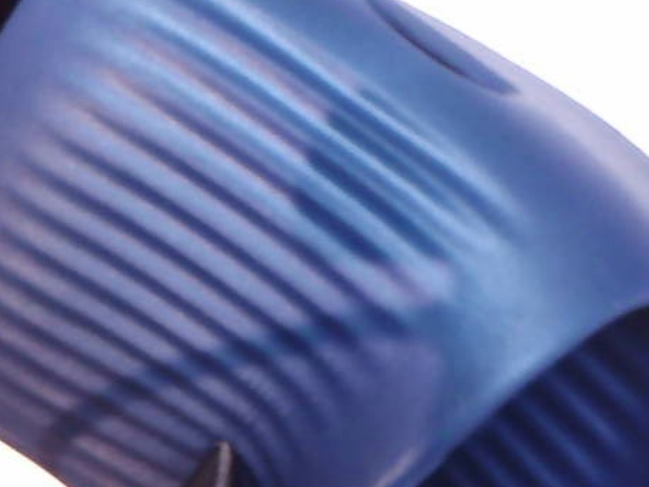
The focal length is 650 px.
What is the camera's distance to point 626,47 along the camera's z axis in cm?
16.2

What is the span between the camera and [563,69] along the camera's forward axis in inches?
6.63

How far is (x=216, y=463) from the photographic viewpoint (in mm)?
87

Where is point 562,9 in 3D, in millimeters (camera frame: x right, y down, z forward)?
(65, -64, 172)

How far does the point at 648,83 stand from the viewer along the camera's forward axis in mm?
158

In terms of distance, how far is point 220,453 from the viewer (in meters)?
0.088

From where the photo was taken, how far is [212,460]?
0.289 ft

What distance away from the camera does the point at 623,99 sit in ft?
0.524

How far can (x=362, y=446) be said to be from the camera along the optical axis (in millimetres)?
77

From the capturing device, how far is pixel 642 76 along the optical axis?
6.25 inches
